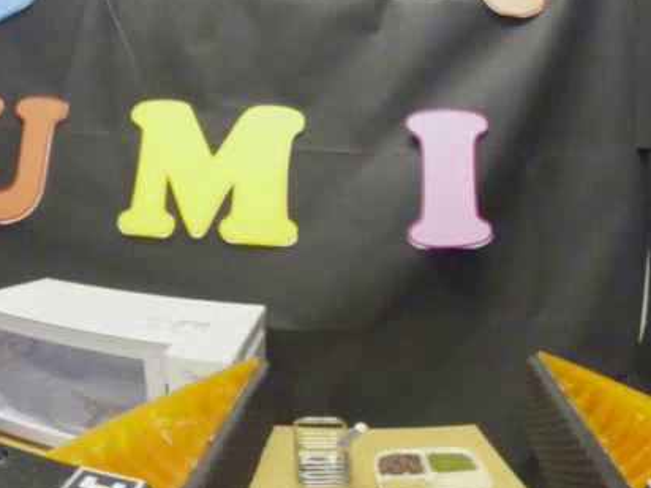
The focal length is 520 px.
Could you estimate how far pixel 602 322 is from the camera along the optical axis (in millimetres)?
1028

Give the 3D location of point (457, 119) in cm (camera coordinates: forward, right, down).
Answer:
(97.0, 26.6, -28.3)

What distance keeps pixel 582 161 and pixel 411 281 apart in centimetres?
49.0

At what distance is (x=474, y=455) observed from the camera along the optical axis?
779mm

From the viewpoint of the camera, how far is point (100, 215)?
36.29 inches

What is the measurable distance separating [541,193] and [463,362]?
1.473ft

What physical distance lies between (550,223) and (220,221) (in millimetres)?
691

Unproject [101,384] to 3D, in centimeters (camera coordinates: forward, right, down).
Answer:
(72.3, -35.2, 26.1)

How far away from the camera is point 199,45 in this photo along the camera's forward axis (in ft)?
3.007

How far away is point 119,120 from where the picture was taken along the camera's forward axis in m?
0.912

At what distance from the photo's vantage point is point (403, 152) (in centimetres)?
98.0

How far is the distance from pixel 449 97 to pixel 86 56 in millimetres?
765

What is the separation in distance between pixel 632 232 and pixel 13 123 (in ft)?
4.533

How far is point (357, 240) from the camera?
3.206ft

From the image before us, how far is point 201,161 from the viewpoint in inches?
36.58

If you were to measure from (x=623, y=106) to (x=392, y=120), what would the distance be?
1.897 feet

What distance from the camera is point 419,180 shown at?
3.224ft

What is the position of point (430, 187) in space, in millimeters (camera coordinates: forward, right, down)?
(975, 206, -125)
